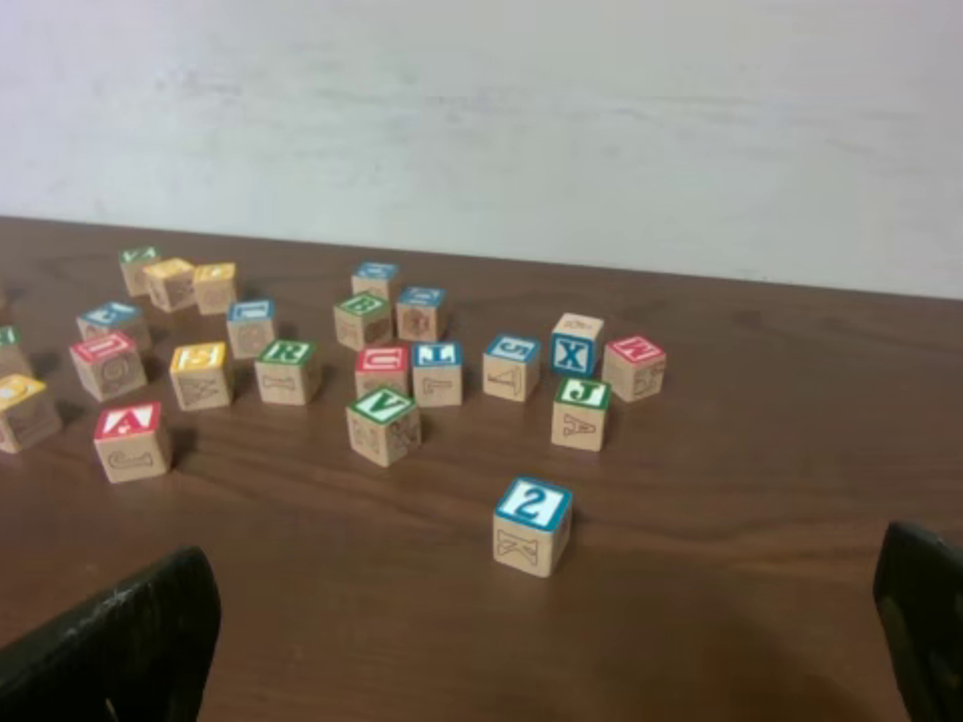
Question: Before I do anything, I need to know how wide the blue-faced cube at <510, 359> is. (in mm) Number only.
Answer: 35

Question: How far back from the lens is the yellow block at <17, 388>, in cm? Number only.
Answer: 36.8

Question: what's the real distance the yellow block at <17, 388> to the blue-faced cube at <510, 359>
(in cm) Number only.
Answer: 28.5

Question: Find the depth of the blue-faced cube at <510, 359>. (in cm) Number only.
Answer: 41.4

